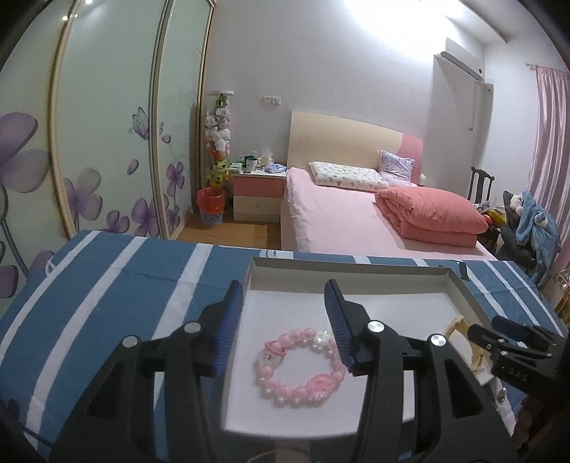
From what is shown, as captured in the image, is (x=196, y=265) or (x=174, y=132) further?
(x=174, y=132)

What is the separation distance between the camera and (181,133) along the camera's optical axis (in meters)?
1.50

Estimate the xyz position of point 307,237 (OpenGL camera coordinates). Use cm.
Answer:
(10.7, -2.5, -101.6)

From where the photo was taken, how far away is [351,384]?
163 mm

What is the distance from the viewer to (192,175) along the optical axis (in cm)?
189.3

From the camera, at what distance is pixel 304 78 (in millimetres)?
1685

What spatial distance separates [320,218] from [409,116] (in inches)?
68.96

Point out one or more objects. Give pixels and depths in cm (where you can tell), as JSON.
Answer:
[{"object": "white shallow tray", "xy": [349, 271], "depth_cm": 28.4}, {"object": "pink bed", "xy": [356, 220], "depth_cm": 121.6}, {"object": "pink bead bracelet", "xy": [298, 367]}]

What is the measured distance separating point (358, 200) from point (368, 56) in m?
1.56

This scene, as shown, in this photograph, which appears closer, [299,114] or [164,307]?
[164,307]

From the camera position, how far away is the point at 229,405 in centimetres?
13.5

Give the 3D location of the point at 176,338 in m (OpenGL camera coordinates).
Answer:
(-0.039, -0.039, -0.066)

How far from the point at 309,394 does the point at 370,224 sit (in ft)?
3.86

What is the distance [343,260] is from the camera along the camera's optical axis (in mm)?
341

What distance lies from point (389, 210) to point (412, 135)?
1323 mm

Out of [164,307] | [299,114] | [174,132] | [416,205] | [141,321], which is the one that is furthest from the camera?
[299,114]

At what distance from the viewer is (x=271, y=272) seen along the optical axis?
0.28m

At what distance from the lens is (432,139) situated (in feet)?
6.35
